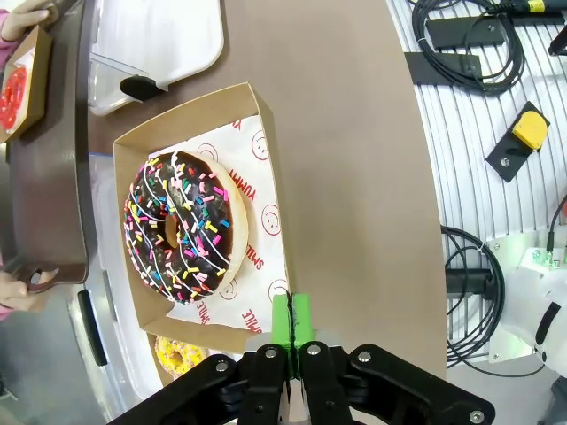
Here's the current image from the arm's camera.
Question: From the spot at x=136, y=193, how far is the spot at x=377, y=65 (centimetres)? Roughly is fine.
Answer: 35 cm

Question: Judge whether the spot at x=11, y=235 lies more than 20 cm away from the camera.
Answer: yes

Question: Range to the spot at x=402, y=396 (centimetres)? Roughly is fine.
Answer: 8 cm

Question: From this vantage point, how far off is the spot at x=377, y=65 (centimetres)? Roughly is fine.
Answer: 39 cm

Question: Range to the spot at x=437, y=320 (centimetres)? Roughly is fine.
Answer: 38 cm

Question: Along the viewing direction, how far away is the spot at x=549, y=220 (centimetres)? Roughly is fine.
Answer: 43 cm

